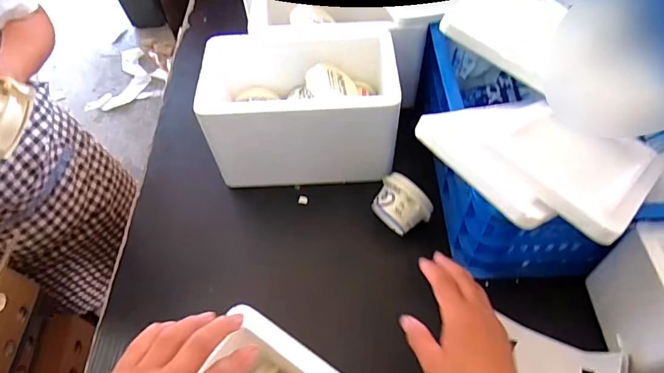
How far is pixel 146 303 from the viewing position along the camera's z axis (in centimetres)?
64.2

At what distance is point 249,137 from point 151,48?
187.6cm

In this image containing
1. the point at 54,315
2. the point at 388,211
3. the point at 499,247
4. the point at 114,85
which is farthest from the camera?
the point at 114,85

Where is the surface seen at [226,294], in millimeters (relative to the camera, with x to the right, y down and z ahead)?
(-155, 159, 654)

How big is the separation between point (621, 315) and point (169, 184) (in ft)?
2.196

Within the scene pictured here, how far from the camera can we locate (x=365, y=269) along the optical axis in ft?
2.193

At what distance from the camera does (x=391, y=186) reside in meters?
0.648

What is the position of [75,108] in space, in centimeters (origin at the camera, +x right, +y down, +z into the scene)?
(-114.0, -34.8, 198.1)

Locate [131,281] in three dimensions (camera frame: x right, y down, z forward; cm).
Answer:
(-29.6, 14.0, 65.6)

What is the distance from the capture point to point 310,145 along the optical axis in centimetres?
69.0

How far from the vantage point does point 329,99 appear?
0.650 m

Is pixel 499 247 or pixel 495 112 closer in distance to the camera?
pixel 495 112

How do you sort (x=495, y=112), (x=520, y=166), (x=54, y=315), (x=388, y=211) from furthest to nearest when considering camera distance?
(x=54, y=315), (x=388, y=211), (x=495, y=112), (x=520, y=166)

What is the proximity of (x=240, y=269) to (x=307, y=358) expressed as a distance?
0.280 metres

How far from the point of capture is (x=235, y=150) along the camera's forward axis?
673mm

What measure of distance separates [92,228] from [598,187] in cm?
86.4

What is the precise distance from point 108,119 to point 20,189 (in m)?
1.381

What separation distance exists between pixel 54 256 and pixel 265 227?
1.562 ft

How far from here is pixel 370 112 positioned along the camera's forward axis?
63.4 centimetres

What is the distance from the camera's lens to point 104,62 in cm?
215.3

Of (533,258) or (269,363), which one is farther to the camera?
(533,258)

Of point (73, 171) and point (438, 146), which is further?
point (73, 171)

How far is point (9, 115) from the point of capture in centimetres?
46.1
